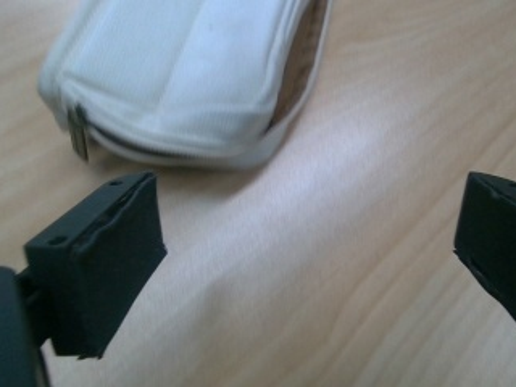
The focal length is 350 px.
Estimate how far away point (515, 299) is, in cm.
7.7
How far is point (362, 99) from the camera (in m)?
0.20
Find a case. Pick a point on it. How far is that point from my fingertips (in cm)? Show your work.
Where the fingertips would meet: at (318, 199), depth ≈ 11.2 cm
Case: at (187, 76), depth ≈ 14.8 cm
Forward = object depth − fingertip depth = 14.8 − 11.2 = 3.6 cm
Right of the fingertips ≈ -5.2 cm
Down from the fingertips ≈ -5.2 cm
Straight-line distance = √(forward² + right² + down²) = √(3.6² + (-5.2)² + (-5.2)²) = 8.2 cm
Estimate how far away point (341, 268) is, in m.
0.16
